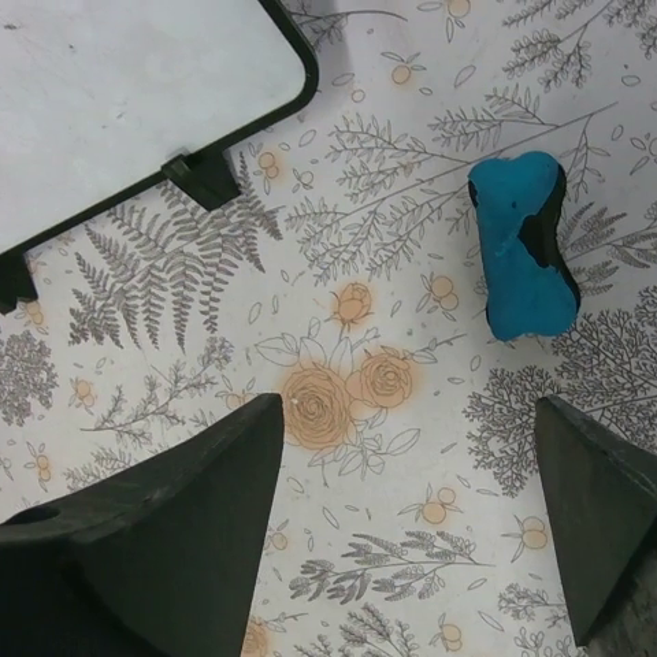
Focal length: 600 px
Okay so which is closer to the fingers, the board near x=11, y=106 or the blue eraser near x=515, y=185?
the blue eraser
